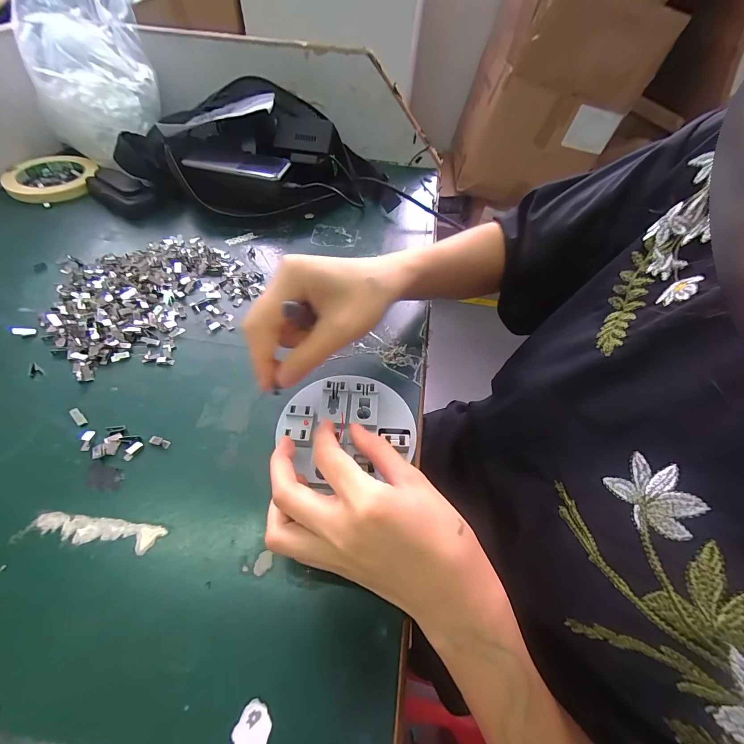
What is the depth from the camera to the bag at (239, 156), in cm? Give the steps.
Edge pixels: (116, 143), (400, 201)
Actual size across the view ≈ 38.8 cm
Size in the image = √((400 - 116)² + (201 - 143)²) = 290 px
Focal length ≈ 340 px
Depth = focal length · actual size / size in the image = 340 · 38.8 / 290 = 45.5 cm
